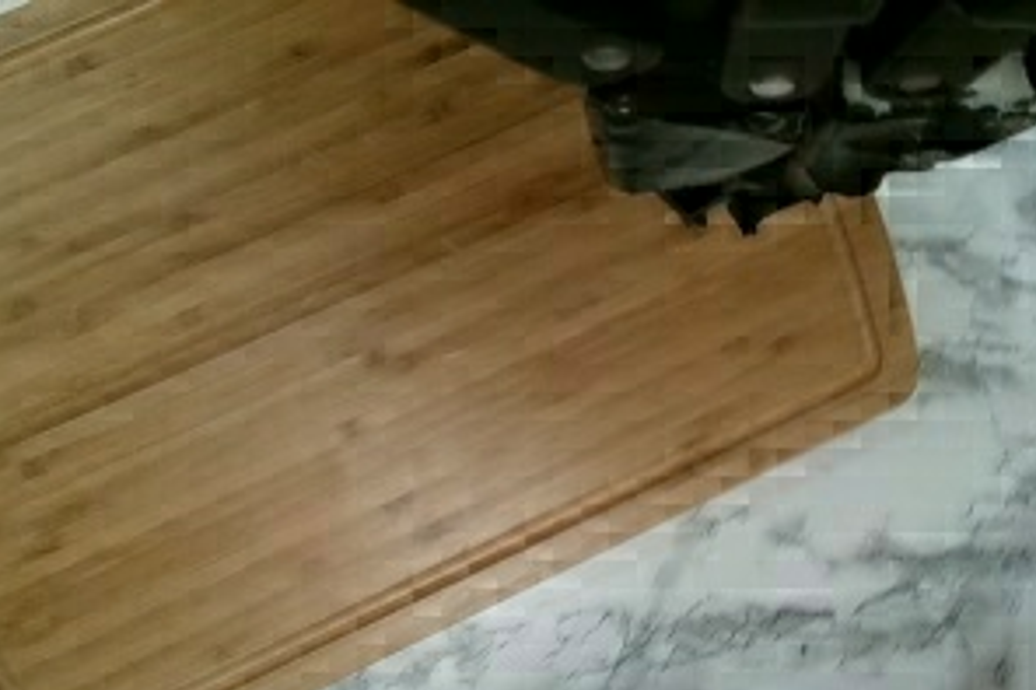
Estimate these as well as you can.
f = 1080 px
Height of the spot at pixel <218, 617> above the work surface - 16 mm
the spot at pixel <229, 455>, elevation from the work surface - 17 mm
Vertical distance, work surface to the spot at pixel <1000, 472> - 0 mm
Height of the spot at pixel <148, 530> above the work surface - 16 mm
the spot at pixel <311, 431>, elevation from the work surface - 17 mm
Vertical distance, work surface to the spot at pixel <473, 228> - 17 mm
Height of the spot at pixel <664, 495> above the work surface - 18 mm
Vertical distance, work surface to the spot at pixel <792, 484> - 0 mm
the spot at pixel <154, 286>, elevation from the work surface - 15 mm
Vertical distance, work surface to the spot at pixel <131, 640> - 16 mm
